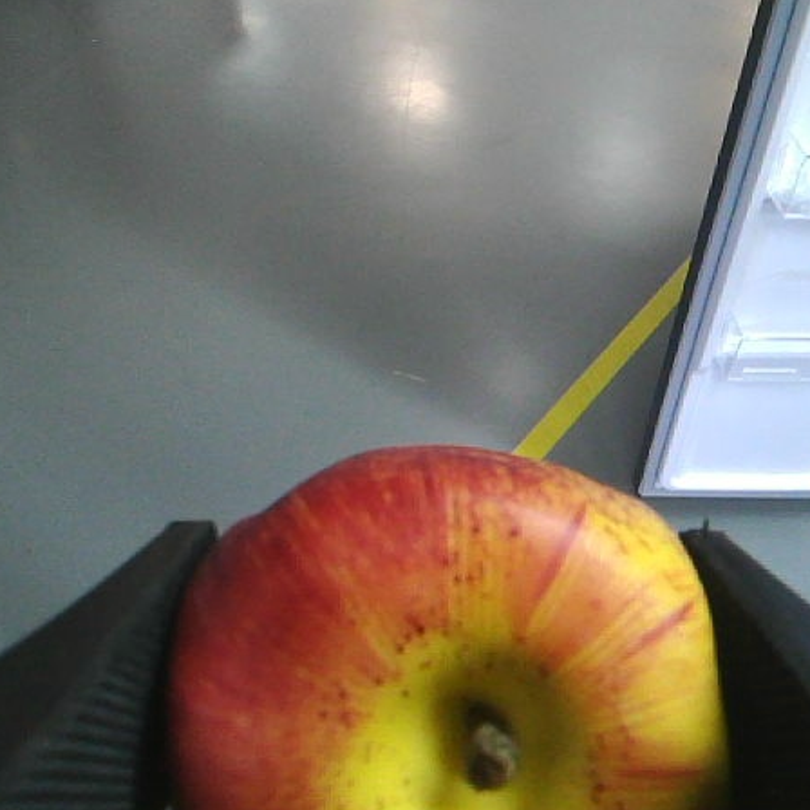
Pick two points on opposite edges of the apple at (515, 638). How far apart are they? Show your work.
Actual span ≈ 5.8 cm
Edges: (174, 638), (711, 638)
Span in the image = 711 - 174 = 537 px
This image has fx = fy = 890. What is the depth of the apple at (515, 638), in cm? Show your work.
Distance = focal length · actual span / span in the image = 890 · 5.8 / 537 = 9.6 cm
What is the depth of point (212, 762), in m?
0.09
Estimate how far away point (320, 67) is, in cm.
279.5
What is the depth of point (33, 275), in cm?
202.1
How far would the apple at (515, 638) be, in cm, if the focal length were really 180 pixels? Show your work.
Distance = focal length · actual span / span in the image = 180 · 5.8 / 537 = 1.9 cm
